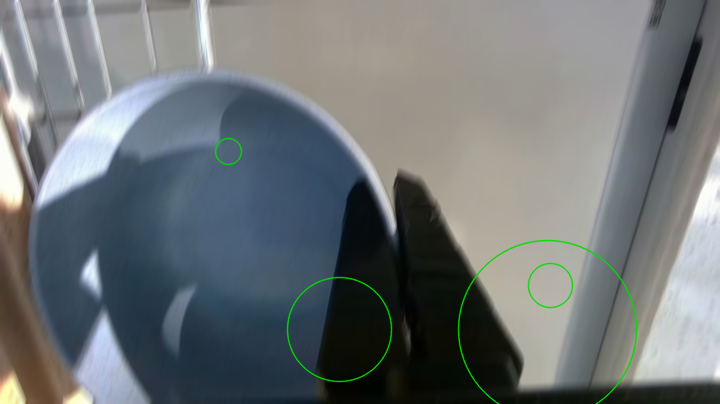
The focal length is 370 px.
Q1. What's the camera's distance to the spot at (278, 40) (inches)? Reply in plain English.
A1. From the viewpoint of this photo, the spot at (278, 40) is 10.5 in away.

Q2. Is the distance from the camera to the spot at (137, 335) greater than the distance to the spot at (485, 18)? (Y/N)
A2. N.

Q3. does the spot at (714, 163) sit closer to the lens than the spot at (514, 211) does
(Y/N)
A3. Y.

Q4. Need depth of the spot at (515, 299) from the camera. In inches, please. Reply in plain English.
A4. The spot at (515, 299) sits 10.8 in from the camera.

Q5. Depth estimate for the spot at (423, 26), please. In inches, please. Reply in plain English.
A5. Looking through the camera, the spot at (423, 26) is about 9.0 in away.

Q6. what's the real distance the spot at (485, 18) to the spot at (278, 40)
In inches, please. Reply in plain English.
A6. Going straight from the spot at (485, 18) to the spot at (278, 40) covers 5.7 in.

